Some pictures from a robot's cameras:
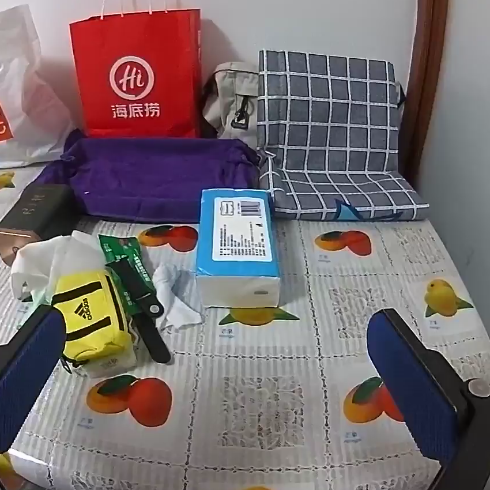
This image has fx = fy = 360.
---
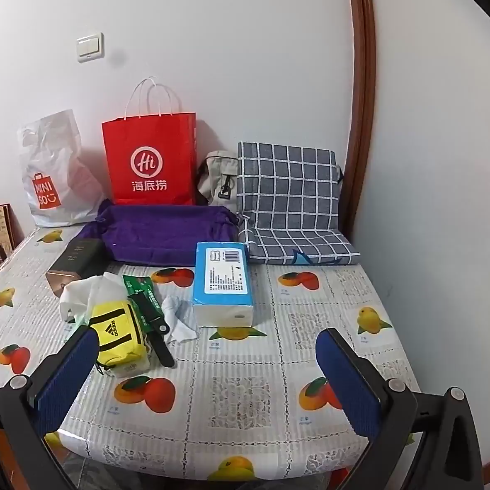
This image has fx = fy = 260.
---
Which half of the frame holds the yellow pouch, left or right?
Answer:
left
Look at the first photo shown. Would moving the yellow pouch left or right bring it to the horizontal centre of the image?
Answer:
right
